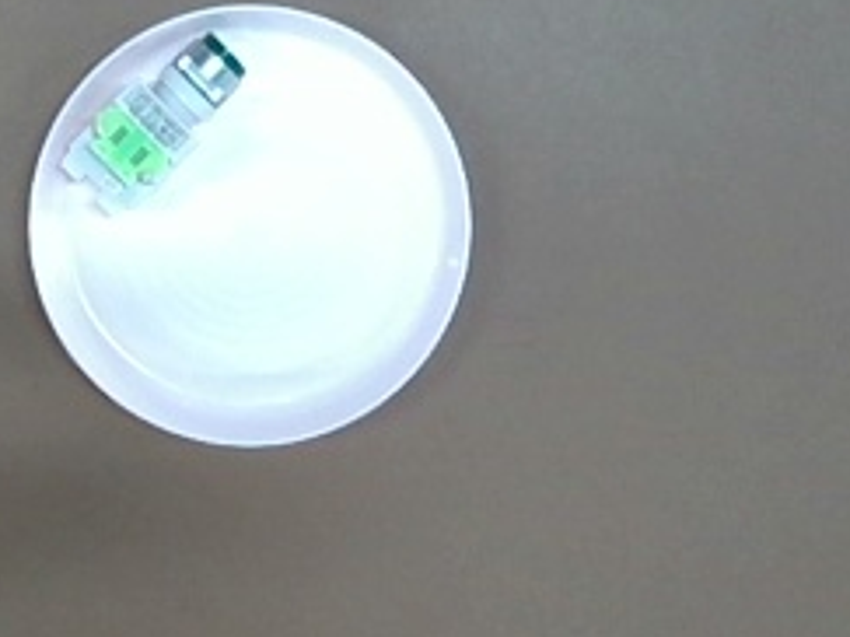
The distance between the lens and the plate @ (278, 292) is 58.2 cm.
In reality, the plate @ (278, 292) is 18.5 cm wide.
